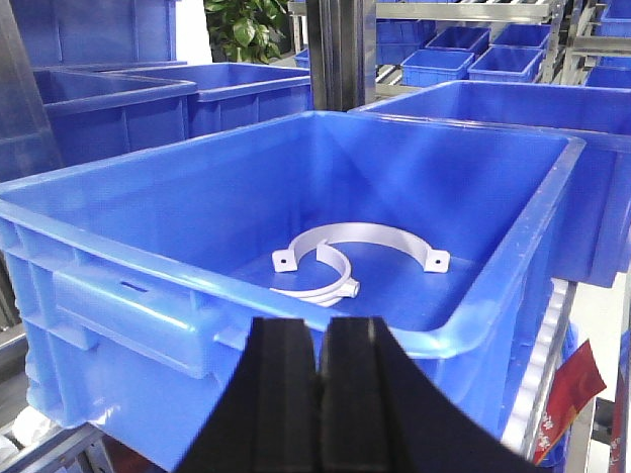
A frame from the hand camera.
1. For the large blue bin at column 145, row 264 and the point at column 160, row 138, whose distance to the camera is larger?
The point at column 160, row 138
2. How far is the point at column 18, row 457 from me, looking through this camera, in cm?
34.7cm
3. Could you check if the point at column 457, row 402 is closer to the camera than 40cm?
Yes
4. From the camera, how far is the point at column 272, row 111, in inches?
35.2in
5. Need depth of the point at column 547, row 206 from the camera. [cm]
31.2cm
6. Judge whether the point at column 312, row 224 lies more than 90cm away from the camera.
No
